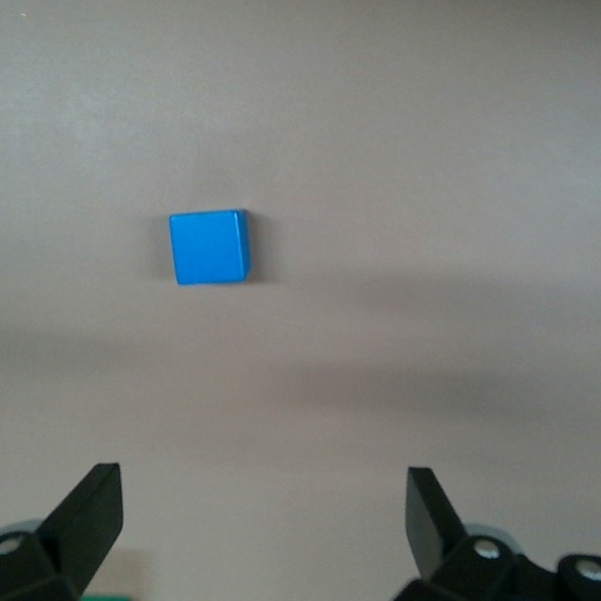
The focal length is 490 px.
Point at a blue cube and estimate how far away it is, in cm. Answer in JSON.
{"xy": [209, 247], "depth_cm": 33.9}
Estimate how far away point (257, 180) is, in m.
0.37
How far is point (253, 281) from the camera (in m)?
0.39
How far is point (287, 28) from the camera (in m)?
0.35
